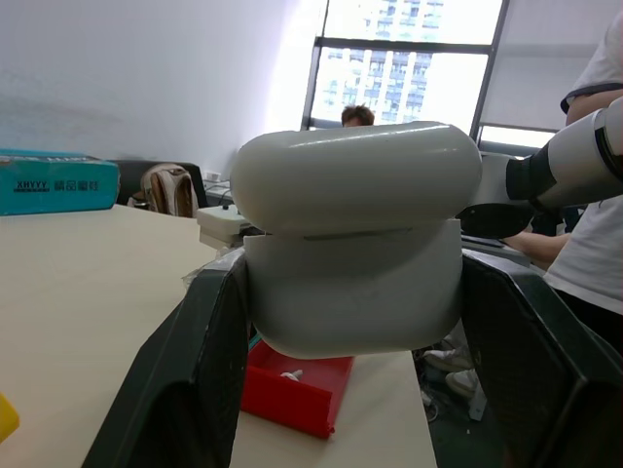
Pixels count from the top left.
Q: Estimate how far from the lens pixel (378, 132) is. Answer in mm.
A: 77 mm
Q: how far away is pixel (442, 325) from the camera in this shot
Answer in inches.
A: 3 in
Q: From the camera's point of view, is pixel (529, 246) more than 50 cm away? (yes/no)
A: Yes
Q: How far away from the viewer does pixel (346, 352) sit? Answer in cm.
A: 9 cm
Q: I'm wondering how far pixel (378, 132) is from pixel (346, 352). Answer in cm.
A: 5 cm
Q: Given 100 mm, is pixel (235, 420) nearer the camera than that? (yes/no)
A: Yes
